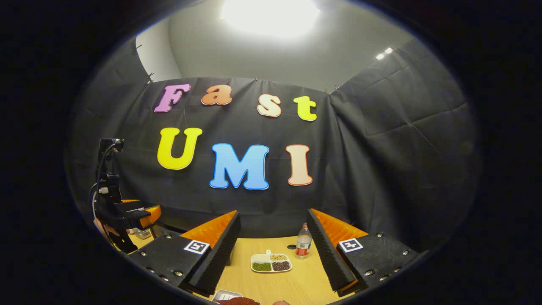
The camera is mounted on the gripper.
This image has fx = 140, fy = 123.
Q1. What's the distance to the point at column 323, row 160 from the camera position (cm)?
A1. I'd say 97.0 centimetres.

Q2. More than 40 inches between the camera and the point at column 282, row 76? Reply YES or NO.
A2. YES

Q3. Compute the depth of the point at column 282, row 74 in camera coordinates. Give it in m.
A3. Approximately 2.029 metres.

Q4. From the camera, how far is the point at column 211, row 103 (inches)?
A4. It's about 34.5 inches away.

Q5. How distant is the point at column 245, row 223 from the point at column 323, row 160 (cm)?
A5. That's roughly 72.1 centimetres.

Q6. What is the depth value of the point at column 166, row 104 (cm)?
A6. It's 76.4 centimetres away.

